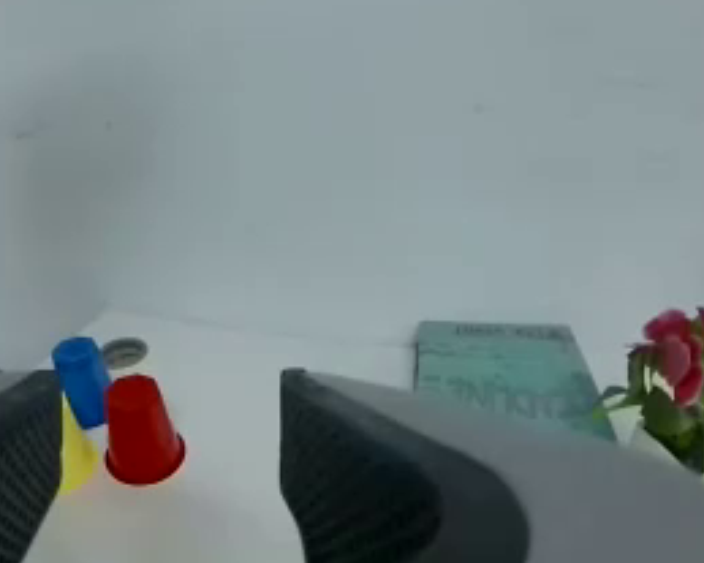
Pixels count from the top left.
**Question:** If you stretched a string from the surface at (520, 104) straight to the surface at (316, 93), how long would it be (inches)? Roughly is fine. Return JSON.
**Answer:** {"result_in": 8}

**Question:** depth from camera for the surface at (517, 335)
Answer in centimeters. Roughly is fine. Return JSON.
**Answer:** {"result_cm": 49}

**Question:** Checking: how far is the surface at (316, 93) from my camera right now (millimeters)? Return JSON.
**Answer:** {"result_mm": 411}

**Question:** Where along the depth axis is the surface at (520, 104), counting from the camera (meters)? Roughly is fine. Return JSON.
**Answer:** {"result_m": 0.41}

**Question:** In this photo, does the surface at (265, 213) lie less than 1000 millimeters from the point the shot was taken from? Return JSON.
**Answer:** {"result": true}

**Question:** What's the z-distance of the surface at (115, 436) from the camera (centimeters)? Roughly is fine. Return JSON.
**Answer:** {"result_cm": 31}

